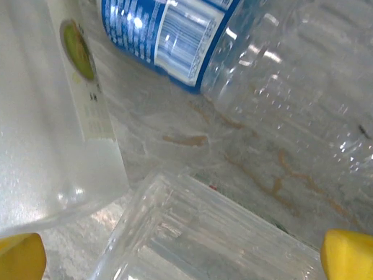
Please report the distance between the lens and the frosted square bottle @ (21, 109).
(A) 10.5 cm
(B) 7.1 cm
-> A
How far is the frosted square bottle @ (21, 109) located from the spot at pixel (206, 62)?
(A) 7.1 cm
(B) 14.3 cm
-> A
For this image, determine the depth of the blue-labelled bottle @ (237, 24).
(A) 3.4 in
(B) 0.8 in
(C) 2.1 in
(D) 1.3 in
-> A
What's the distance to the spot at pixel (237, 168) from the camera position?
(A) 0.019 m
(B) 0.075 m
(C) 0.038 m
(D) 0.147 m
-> D
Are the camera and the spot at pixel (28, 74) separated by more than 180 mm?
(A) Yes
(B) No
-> B
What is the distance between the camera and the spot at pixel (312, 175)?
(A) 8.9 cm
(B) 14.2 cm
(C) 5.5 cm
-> B
